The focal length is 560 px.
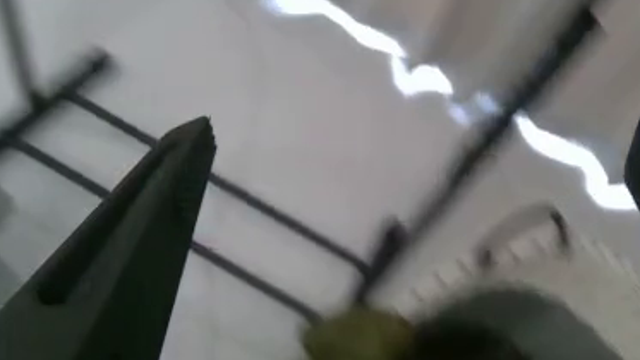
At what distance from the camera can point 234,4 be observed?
4.666ft

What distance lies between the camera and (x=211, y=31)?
1355mm

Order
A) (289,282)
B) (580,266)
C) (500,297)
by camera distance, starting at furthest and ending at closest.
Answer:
(289,282)
(500,297)
(580,266)

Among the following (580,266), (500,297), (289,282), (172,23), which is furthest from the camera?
(172,23)

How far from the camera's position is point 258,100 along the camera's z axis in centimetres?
128.0

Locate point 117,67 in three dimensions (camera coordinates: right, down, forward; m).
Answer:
(-0.436, -0.247, 1.235)

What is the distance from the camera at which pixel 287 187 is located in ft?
3.87

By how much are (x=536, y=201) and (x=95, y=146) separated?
3.269ft

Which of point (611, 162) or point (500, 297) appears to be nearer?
point (500, 297)

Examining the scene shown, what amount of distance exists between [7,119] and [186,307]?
506mm

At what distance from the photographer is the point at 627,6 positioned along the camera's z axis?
1.06 metres

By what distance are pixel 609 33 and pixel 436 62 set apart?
42.4 cm

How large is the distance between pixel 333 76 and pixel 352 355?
914 mm

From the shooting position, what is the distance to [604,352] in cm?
83.5

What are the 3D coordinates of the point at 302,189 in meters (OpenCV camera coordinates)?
(-0.034, 0.017, 1.190)

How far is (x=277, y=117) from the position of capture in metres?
1.27

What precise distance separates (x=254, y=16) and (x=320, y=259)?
2.218 ft

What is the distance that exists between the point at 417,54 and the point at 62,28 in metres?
0.81

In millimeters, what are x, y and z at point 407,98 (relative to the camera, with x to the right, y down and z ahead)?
(226, -212, 1399)

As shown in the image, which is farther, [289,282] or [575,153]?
[575,153]

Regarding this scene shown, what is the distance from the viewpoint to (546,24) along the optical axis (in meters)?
1.16

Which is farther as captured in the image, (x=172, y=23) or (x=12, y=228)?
(x=172, y=23)

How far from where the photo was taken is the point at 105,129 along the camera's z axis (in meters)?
1.15
